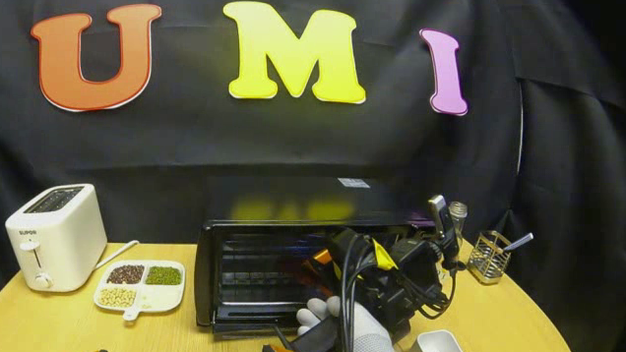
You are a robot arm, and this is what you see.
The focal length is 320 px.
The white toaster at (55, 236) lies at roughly 35.7 cm from the camera.
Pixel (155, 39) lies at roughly 61.0 cm from the camera.
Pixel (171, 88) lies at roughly 64.5 cm from the camera.
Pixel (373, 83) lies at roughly 82.2 cm from the camera.
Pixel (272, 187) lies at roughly 51.4 cm from the camera.
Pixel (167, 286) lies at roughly 45.8 cm from the camera.
